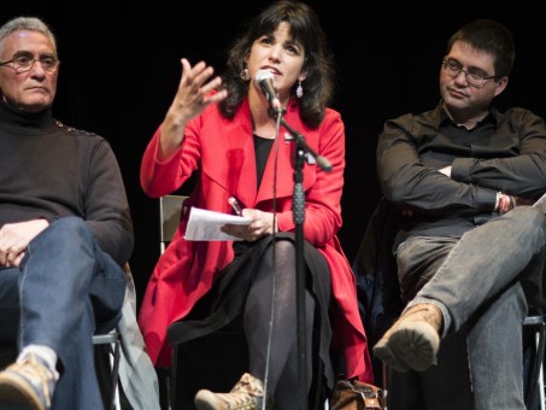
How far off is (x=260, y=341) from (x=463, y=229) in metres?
1.34

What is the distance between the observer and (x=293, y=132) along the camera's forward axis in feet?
17.9

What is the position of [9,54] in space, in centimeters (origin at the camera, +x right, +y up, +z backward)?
(-87, 50, -696)

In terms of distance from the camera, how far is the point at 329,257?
6.80 metres

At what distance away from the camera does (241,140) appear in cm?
715

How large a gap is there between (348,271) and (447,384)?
49 cm

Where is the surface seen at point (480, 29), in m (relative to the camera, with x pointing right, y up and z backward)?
(0.76, 0.65, -7.73)

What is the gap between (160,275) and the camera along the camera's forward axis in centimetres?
686

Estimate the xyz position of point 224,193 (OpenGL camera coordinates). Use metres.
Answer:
(-0.16, 0.04, -6.96)

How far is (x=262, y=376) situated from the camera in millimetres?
5945

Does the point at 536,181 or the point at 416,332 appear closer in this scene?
the point at 416,332

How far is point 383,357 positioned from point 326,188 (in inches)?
58.7

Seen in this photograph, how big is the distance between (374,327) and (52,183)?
1236mm

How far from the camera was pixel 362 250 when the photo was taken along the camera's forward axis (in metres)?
7.48

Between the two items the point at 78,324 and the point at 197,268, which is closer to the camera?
the point at 78,324

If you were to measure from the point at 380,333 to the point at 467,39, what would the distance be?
121 cm

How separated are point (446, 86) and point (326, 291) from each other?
1.47 meters

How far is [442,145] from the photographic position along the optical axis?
760cm

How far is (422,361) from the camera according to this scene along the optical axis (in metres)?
5.57

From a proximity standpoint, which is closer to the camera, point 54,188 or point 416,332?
point 416,332

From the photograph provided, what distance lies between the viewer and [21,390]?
16.0 ft
